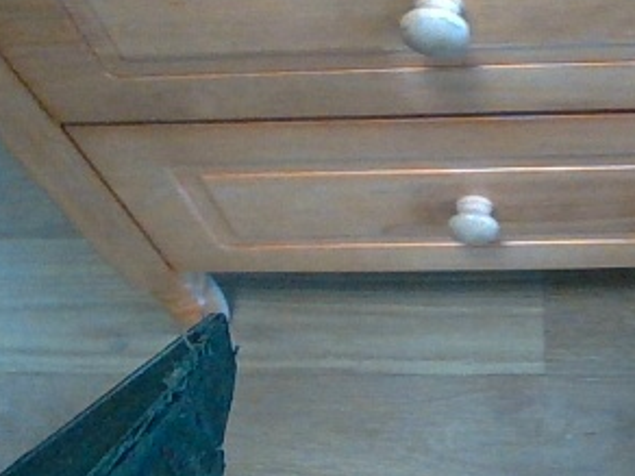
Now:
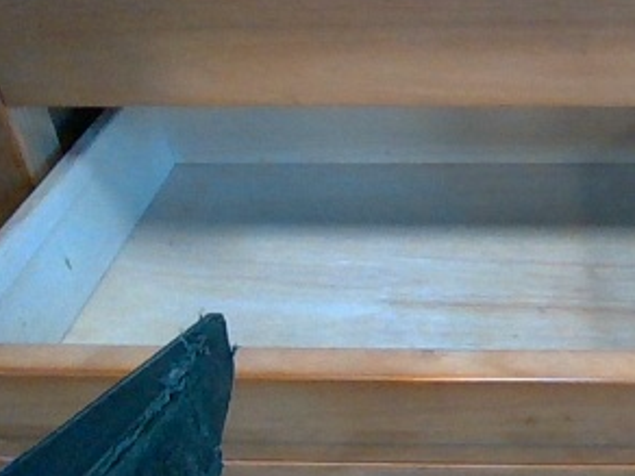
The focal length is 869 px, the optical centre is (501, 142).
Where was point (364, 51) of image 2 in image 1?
out of view
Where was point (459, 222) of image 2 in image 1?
out of view
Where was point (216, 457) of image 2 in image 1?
on the gripper
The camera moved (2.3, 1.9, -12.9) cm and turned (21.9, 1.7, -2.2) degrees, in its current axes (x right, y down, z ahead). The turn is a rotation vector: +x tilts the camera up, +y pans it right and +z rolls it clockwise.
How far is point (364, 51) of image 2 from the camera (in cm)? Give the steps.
Same point in image 1: out of view, so can't triangulate
Estimated depth ≈ 39.0 cm
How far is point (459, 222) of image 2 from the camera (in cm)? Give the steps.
Same point in image 1: out of view, so can't triangulate
Estimated depth ≈ 50.5 cm
